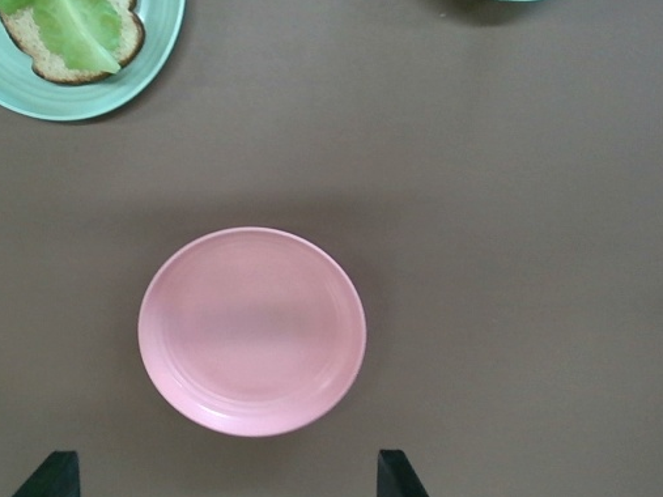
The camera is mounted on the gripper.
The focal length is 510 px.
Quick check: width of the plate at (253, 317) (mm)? 198
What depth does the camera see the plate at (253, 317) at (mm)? 461
